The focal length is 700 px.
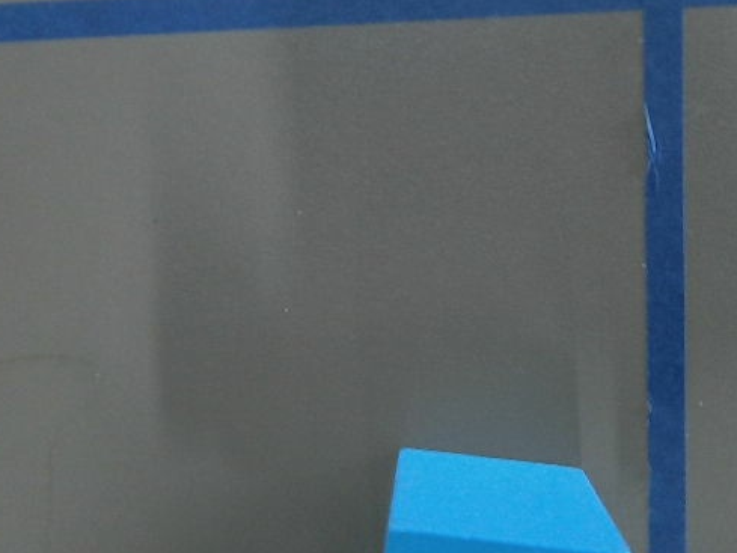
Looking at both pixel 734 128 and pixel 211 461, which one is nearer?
pixel 734 128

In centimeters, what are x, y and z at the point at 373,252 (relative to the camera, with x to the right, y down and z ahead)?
(0.1, -0.6, 18.6)

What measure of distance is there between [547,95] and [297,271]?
81 mm

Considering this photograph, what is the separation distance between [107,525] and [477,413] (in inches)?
4.28

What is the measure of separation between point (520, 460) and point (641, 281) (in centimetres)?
5.9

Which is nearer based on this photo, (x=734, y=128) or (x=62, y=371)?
(x=734, y=128)

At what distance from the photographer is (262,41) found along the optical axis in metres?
0.184

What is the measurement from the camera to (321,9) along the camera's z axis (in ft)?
0.595

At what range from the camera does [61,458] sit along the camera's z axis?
0.200 m

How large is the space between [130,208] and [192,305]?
0.100ft

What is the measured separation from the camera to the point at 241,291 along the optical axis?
191mm

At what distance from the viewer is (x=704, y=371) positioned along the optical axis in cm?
18.1

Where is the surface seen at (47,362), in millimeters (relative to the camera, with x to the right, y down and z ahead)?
(-88, 24, 198)

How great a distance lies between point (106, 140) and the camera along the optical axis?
19.0 centimetres

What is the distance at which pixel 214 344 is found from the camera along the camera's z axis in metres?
0.193

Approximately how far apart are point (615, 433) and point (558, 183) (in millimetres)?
70

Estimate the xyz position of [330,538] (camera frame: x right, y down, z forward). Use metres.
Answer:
(-0.010, 0.073, 0.196)

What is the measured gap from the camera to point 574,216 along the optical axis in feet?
0.592

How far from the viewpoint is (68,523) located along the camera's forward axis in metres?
0.202

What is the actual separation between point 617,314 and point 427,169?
0.064m
